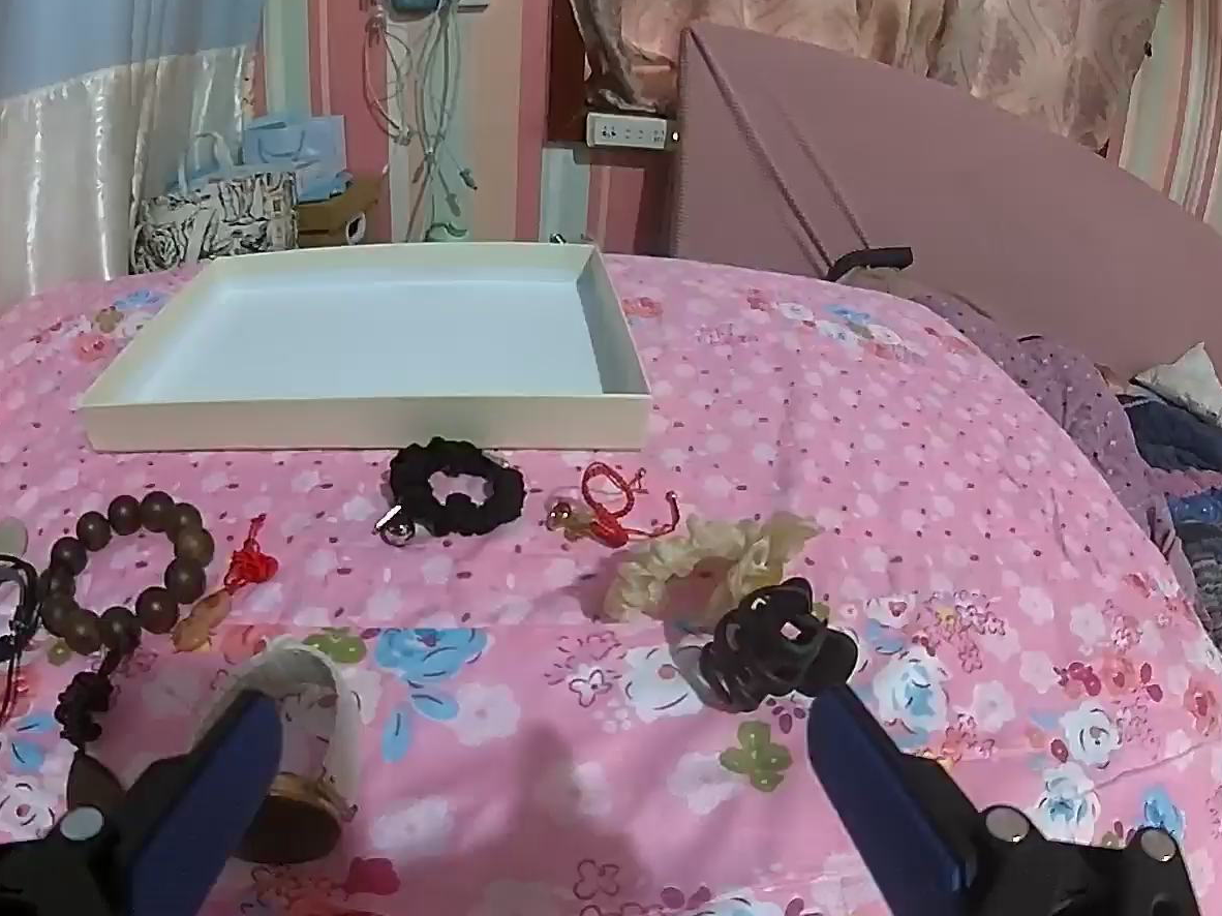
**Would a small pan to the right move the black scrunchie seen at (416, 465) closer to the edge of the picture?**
yes

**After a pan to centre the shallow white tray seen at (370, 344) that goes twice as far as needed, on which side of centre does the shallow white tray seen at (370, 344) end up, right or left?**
right

